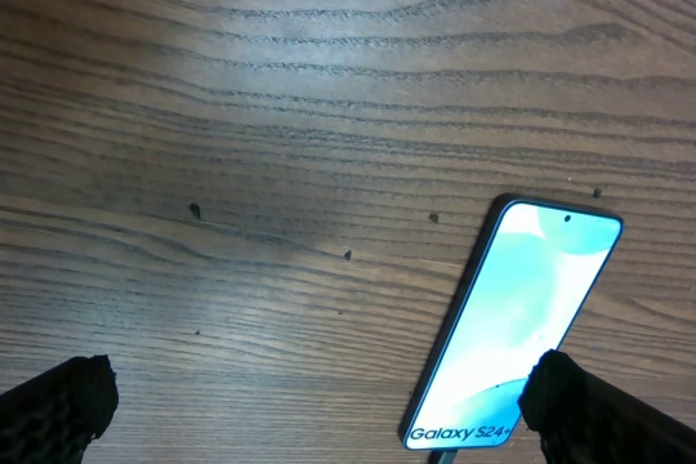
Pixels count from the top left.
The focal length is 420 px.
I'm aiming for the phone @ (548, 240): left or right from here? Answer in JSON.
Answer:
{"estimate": "right"}
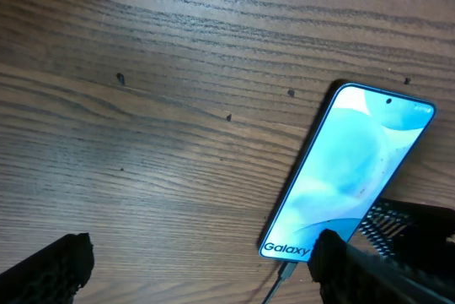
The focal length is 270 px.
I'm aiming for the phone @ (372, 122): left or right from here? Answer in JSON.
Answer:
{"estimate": "right"}
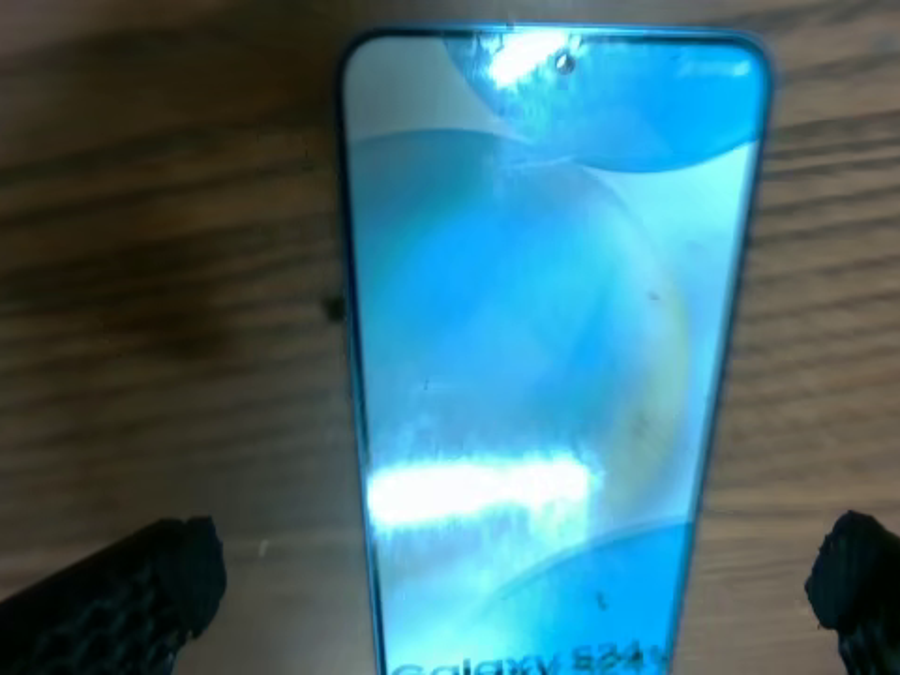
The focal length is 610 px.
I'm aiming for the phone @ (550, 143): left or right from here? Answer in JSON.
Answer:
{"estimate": "right"}
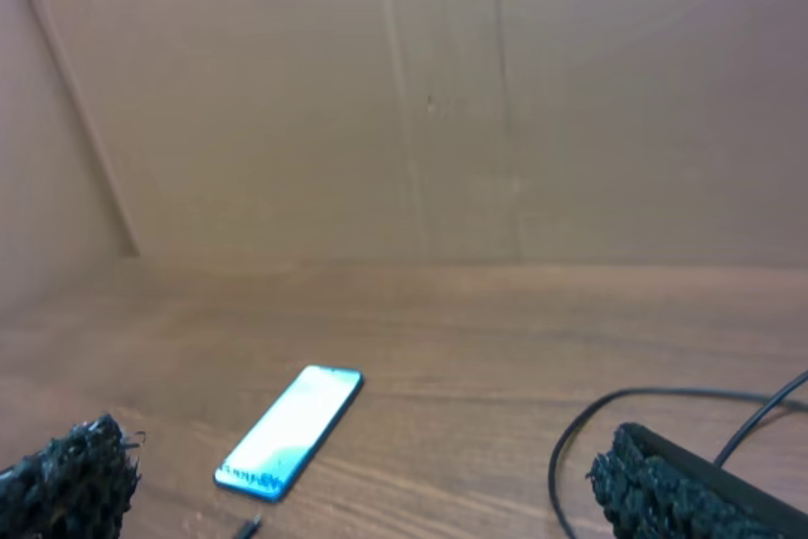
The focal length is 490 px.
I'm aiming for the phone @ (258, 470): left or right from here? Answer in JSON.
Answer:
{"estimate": "left"}
